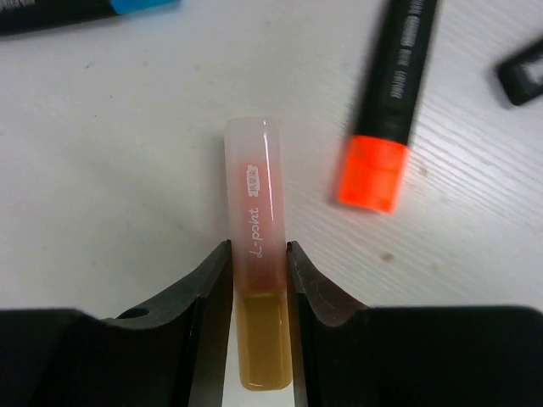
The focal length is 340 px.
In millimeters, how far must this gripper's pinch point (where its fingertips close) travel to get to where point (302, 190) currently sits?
38

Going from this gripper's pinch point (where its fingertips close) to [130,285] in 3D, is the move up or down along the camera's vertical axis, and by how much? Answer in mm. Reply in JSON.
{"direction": "down", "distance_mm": 22}

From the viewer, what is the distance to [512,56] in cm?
16.1

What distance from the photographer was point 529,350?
0.03 m

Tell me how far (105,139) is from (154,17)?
6.5cm

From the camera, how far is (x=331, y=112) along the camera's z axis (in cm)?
16.5

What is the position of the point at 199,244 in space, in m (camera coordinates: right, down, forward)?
(-0.037, 0.020, 0.171)

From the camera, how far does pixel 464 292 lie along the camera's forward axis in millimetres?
171

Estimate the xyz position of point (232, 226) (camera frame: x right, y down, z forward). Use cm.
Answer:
(-1.7, 0.9, 14.3)

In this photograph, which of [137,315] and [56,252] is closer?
[137,315]

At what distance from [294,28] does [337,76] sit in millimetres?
31

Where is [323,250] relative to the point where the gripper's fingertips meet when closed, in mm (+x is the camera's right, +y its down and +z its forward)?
(31, 3, 21)

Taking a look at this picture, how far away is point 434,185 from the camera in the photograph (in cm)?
16.7

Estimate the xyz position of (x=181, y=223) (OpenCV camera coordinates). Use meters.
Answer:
(-0.046, 0.009, 0.170)

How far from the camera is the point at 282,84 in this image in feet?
0.54

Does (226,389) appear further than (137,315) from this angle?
Yes

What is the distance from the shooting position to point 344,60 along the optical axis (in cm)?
16.3

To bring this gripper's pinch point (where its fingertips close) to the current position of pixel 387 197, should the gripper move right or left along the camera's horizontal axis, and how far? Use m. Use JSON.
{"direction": "right", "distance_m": 0.059}

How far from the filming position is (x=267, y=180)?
0.14 m

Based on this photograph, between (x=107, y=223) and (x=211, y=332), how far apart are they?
0.364 ft

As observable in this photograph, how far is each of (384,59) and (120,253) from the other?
15.9cm

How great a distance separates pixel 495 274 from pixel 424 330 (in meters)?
0.17

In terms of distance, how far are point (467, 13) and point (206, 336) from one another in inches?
7.24

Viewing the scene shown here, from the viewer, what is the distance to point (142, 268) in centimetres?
17.2

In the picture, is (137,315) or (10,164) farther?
(10,164)
